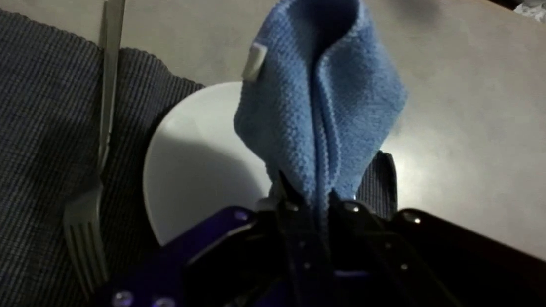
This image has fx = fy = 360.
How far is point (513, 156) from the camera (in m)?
0.33
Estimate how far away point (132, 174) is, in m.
0.21
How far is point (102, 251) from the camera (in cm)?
18.9
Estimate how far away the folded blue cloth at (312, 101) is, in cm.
14.1
